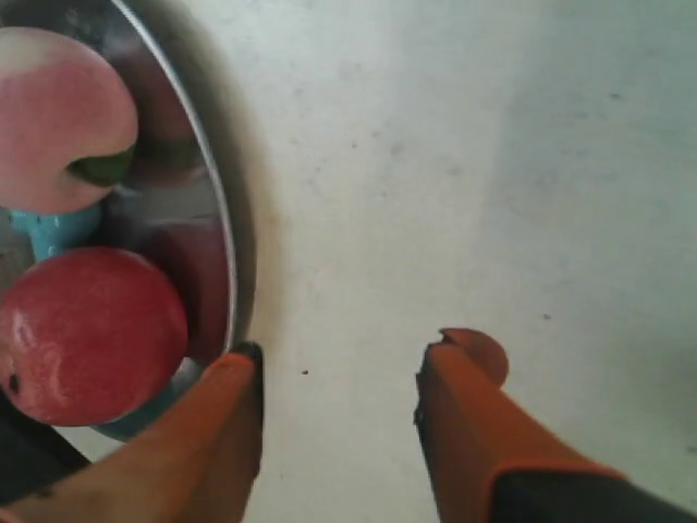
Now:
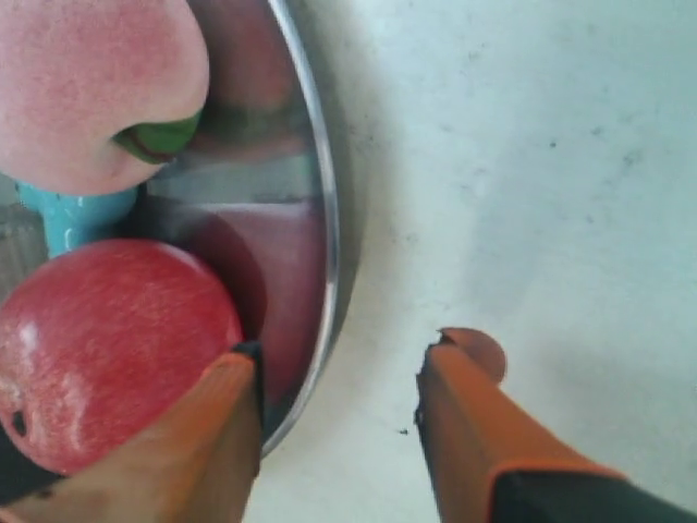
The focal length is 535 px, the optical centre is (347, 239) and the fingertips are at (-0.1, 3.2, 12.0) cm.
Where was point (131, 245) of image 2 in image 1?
[98, 253]
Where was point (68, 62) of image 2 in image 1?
[24, 119]
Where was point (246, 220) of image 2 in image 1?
[180, 230]
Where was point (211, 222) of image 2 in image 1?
[157, 234]
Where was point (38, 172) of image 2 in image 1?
[15, 198]
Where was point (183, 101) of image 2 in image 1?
[115, 140]
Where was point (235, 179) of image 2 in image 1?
[170, 200]
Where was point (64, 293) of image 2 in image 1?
[46, 289]
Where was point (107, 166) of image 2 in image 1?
[65, 190]
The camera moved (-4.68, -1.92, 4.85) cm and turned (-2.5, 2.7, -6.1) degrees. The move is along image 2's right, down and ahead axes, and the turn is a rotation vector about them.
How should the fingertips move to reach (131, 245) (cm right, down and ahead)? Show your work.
Same point in image 1: (98, 253)
Lens distortion: small
Without the rotation = (98, 253) rotated by (2.5, -2.7, 6.1) degrees = (68, 201)
Shift in x = 68 - 131 = -63 px
Pixels from centre = 68 - 347 = -279 px
Depth = (focal length × move right - pixels from centre × move ahead) / shift = (535 × (-4.68) - (-279) × 4.85) / (-63) = (-2503.8 - (-1353.15)) / (-63) = -1150.65 / (-63) = 18.3 cm
Right of the camera = (x - centre x) × depth / focal length = (131 - 347) × 18.3 / 535 = -7.4 cm
Down from the camera = (y - centre y) × depth / focal length = (245 - 239) × 18.3 / 535 = 0.2 cm
From the fingertips = (right, down, depth) - fingertips = (-7.4, 0.2, 18.3) - (-0.1, 3.2, 12.0) = (-7.3, -3.0, 6.3) cm
Between the fingers? no
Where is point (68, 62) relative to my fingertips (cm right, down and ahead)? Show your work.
Same point in image 1: (24, 119)
Lens distortion: small
Without the rotation = (24, 119) rotated by (2.5, -2.7, 6.1) degrees = (1, 54)
Shift in x = 1 - 68 = -67 px
Pixels from centre = 1 - 347 = -346 px
Depth = (focal length × move right - pixels from centre × move ahead) / shift = (535 × (-4.68) - (-346) × 4.85) / (-67) = (-2503.8 - (-1678.1)) / (-67) = -825.7 / (-67) = 12.3 cm
Right of the camera = (x - centre x) × depth / focal length = (68 - 347) × 12.3 / 535 = -6.4 cm
Down from the camera = (y - centre y) × depth / focal length = (62 - 239) × 12.3 / 535 = -4.1 cm
From the fingertips = (right, down, depth) - fingertips = (-6.4, -4.1, 12.3) - (-0.1, 3.2, 12.0) = (-6.3, -7.3, 0.3) cm
Between the fingers? no
